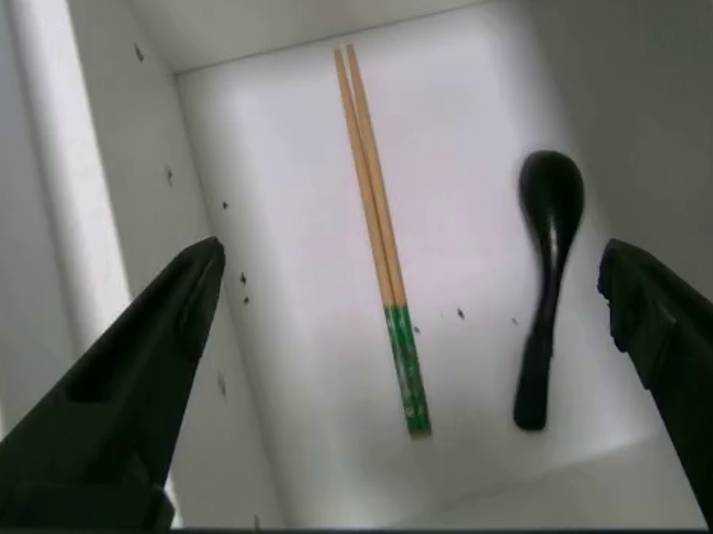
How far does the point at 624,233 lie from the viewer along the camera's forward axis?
255mm

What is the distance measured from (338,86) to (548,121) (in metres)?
0.125

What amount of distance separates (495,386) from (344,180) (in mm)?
145

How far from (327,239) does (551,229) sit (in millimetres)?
125

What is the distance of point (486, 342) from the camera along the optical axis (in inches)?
10.85

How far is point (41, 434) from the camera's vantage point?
0.231ft

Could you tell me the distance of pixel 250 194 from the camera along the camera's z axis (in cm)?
29.7

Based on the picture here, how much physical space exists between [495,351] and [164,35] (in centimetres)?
25.3

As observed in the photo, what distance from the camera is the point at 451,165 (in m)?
0.286

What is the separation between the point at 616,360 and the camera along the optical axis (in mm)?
268

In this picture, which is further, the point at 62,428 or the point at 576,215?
the point at 576,215

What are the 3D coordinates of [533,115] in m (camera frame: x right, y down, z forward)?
(0.103, -0.088, 0.283)

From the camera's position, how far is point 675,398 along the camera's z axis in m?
0.088

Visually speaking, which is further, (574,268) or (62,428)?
(574,268)

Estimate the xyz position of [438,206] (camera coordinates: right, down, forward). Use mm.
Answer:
(47, -35, 285)

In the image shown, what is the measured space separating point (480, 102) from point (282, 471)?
0.794 feet

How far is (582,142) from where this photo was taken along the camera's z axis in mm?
269

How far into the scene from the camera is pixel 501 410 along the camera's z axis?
0.272 m

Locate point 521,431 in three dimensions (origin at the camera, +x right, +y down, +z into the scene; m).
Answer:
(0.092, 0.092, 0.271)

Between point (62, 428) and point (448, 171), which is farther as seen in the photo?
point (448, 171)

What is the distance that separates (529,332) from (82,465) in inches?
9.69
